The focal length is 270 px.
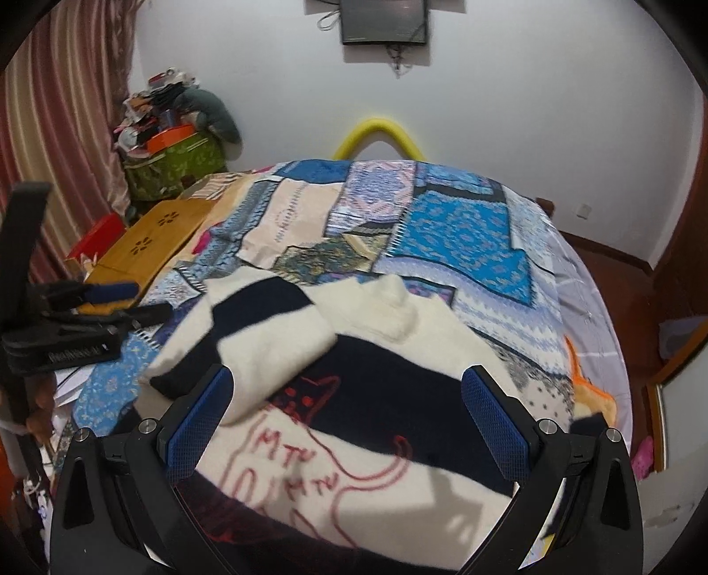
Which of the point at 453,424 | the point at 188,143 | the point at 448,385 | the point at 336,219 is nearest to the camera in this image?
the point at 453,424

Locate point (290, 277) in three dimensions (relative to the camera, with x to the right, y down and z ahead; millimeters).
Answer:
(-83, -26, 404)

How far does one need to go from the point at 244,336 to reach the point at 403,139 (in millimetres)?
1315

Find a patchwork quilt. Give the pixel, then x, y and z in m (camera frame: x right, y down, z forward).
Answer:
(465, 230), at (0.238, -0.127, 0.495)

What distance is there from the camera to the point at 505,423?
0.233ft

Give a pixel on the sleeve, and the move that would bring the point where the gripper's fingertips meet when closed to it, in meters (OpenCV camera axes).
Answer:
(248, 336), offset (-0.092, 0.003, 0.112)

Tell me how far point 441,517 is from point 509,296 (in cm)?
33.5

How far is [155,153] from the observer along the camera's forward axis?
105.5 cm

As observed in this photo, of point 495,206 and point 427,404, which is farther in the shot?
point 495,206

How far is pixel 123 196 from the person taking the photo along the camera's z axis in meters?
1.200

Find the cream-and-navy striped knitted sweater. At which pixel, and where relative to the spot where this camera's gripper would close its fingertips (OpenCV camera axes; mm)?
(398, 398), offset (48, 60, 107)

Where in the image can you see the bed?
(589,283)

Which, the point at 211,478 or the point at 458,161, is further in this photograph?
the point at 458,161

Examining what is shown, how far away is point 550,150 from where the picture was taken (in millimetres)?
964

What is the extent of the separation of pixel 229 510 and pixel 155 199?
5.678 feet

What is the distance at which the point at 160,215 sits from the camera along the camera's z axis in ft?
2.410

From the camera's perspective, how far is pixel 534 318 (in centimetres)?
34.8

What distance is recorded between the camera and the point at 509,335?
0.315 metres

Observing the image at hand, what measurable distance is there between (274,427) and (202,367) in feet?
0.371

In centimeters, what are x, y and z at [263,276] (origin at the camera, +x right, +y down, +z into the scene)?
(-10.9, -2.4, 34.9)

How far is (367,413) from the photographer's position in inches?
8.99
